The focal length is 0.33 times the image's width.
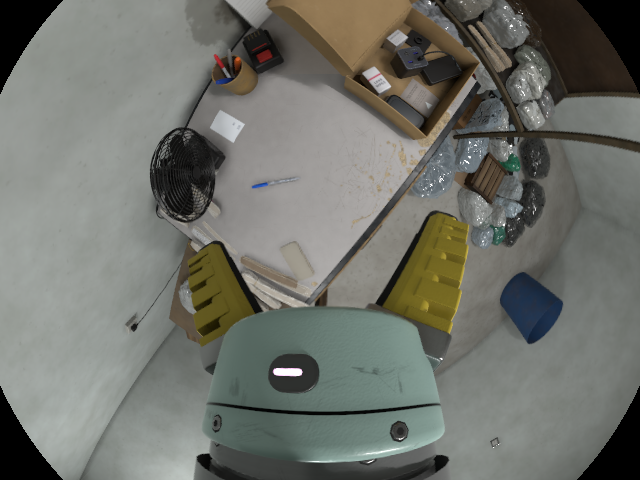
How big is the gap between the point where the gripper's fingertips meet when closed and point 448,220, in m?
0.068

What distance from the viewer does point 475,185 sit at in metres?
1.084

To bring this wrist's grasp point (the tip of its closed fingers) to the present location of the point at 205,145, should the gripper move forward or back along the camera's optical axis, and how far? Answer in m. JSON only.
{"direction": "forward", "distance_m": 0.305}

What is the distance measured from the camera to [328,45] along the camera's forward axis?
24.8cm

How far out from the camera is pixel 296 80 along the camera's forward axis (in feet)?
1.467

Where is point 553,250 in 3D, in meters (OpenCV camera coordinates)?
(2.564, 0.115, 1.297)

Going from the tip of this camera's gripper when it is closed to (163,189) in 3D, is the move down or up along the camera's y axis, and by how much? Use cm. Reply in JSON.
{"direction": "up", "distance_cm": 12.2}

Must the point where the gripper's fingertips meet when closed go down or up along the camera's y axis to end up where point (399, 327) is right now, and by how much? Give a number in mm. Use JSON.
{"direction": "down", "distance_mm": 17}

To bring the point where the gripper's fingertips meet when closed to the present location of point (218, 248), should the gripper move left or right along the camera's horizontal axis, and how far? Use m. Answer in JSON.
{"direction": "left", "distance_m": 0.058}

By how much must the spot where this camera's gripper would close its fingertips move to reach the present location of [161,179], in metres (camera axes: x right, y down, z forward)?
(-0.339, -0.133, 0.232)

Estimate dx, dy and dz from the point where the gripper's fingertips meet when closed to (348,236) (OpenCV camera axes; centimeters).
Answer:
(8.0, -1.4, 48.7)

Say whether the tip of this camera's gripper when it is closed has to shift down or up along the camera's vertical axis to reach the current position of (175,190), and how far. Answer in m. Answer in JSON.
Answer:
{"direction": "up", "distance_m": 0.108}

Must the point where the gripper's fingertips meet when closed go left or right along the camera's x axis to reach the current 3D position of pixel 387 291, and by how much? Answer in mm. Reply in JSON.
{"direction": "right", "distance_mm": 21}

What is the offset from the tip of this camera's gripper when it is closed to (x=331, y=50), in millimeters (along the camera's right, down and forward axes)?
(18, -331, 144)

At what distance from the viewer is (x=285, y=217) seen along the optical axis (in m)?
0.595

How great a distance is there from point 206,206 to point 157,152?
0.682 ft

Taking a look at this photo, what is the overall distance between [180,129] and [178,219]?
196 millimetres

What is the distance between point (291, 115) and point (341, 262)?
44.5 centimetres

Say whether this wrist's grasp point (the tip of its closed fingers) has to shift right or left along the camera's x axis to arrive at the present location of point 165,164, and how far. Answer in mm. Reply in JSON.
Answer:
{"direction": "left", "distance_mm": 366}

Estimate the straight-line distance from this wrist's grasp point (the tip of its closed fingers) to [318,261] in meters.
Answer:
0.527
